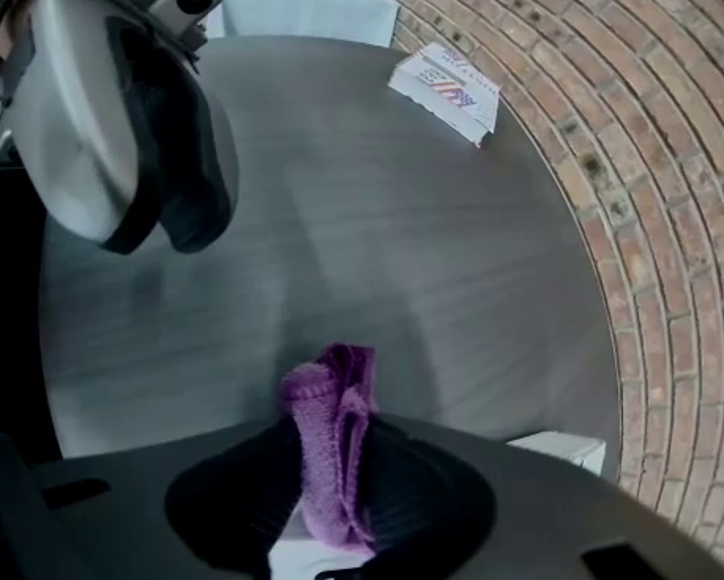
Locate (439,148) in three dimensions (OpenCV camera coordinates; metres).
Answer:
(0.108, -0.190, 0.294)

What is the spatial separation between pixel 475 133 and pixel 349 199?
266 millimetres

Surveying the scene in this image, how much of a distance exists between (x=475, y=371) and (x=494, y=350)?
36mm

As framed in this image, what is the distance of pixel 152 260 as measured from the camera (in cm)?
14.4

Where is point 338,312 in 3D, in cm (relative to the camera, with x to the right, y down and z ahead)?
(-1.9, 1.8, 18.7)

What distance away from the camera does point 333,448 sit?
76 mm

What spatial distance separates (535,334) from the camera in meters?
0.270

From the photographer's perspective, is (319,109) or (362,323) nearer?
(362,323)

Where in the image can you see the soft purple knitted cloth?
(335, 437)

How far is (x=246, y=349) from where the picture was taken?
0.156m

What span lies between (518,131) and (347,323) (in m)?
0.574

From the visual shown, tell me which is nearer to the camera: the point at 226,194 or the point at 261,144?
the point at 226,194

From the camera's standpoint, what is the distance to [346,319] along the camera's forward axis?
0.617 ft

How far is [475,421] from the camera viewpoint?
207mm

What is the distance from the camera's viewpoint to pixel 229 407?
14.0 cm

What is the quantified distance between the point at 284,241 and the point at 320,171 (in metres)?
0.087

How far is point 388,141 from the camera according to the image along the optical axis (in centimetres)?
26.4
